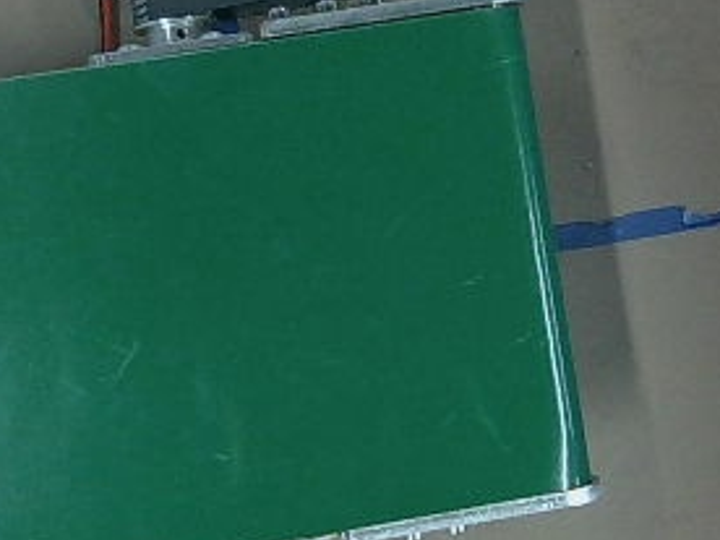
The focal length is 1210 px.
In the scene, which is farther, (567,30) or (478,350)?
(567,30)

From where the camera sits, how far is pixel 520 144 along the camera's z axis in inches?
14.55

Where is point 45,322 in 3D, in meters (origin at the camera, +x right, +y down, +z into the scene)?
(-0.094, 0.016, 0.361)

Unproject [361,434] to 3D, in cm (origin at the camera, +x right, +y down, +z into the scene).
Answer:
(0.0, 5.0, 36.7)

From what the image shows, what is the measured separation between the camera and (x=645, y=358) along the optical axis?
0.443 metres

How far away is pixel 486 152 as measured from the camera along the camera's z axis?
369 mm

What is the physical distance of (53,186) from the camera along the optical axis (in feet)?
1.183

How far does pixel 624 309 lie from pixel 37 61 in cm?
22.8

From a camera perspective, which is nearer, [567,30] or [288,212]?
[288,212]

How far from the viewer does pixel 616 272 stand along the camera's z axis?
0.441 m

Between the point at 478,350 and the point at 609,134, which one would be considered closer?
the point at 478,350

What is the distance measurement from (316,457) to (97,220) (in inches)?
3.83

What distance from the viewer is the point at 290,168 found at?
36.5 cm

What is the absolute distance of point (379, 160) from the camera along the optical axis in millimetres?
367

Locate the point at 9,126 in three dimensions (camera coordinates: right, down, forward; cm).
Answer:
(-10.4, -4.3, 35.9)

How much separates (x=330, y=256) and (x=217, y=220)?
1.40 inches

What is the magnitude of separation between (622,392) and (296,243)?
0.488 ft

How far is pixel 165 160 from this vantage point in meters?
0.362

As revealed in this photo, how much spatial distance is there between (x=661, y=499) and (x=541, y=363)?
0.108 meters

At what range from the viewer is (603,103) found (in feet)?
1.438

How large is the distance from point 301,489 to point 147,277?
7.9 centimetres
